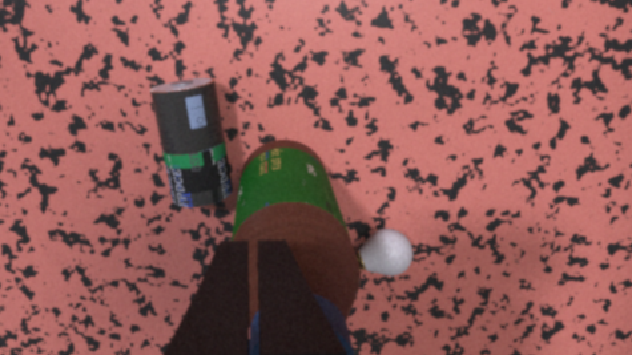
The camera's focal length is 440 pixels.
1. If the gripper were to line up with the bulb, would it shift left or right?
right
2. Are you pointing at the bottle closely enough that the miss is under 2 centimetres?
no
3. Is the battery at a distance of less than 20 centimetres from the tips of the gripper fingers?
yes
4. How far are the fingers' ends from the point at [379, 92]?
~15 centimetres
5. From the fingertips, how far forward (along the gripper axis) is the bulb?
~10 centimetres
